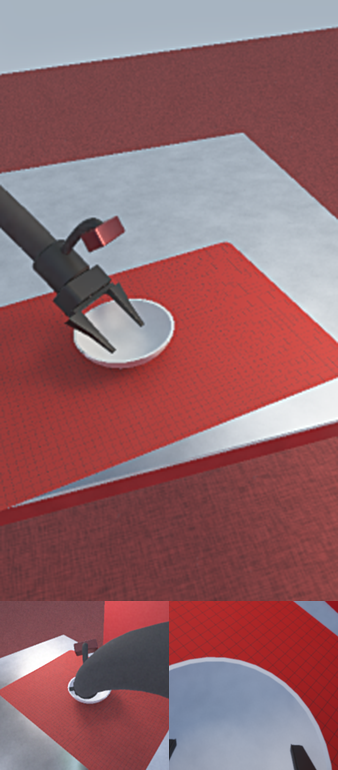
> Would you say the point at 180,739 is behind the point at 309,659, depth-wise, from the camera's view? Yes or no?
No
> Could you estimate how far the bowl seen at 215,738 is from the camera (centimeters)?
About 15.1 cm
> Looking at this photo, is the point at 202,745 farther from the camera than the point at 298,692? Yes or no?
No
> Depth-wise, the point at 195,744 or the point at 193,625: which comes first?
The point at 195,744
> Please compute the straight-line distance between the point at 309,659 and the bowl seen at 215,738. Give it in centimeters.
About 11.4 cm
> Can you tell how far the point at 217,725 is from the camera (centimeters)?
About 15.4 cm
